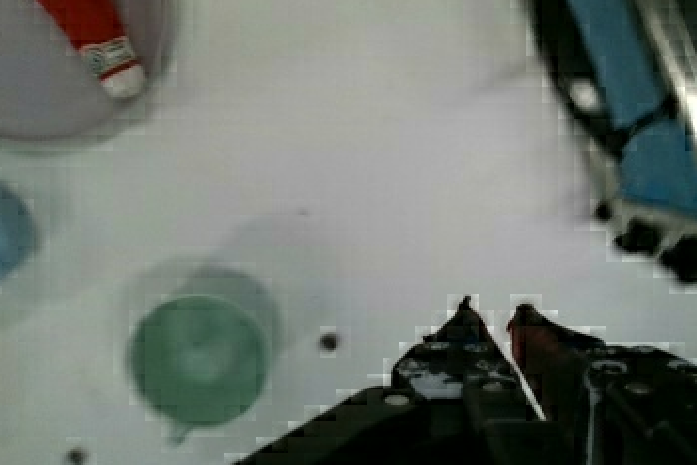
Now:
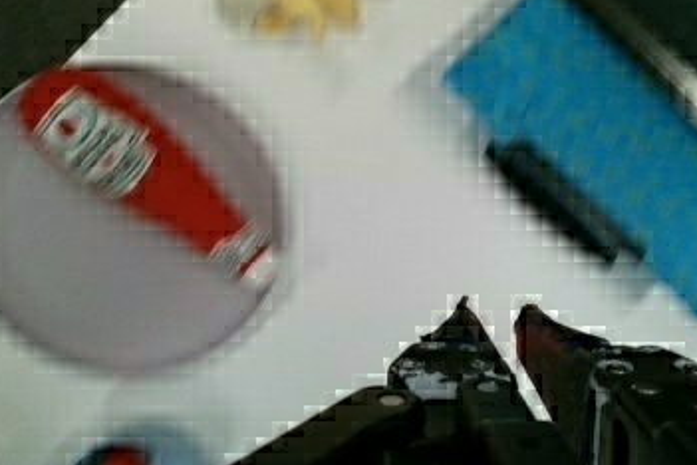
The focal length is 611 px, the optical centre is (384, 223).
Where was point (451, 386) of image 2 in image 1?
on the gripper
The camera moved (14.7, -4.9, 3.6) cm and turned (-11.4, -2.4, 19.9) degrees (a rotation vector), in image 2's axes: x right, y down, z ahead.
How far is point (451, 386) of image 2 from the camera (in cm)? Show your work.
Match in image 1: it moves with the camera, so can't triangulate
Estimated depth ≈ 11.3 cm
